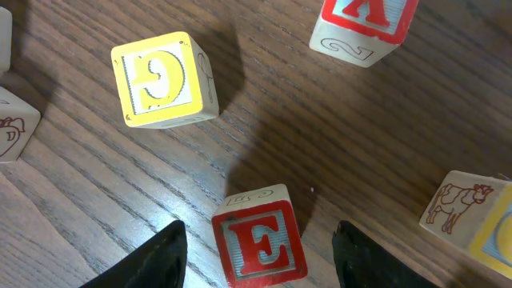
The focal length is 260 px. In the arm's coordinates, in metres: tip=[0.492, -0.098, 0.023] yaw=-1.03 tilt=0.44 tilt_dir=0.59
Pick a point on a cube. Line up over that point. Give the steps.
Cube: at (253, 220)
Spot straight below the gripper: (255, 236)
Error right in the picture ~ -0.001 m
Error up in the picture ~ 0.006 m
Picture right, in the arm's axes = (cos(yaw), sin(yaw)) = (cos(-1.03), sin(-1.03)) = (0.515, -0.857)
Picture up, in the arm's axes = (-sin(yaw), cos(yaw)) = (0.857, 0.515)
Move = error right * picture right + error up * picture up = -0.001 * (0.515, -0.857) + 0.006 * (0.857, 0.515) = (0.005, 0.004) m
Target = tip + move = (0.492, -0.098) + (0.005, 0.004) = (0.497, -0.094) m
Length of the move = sqrt(0.005**2 + 0.004**2) = 0.006 m
Already lined up (within 0.02 m)? 0.006 < 0.02, so yes
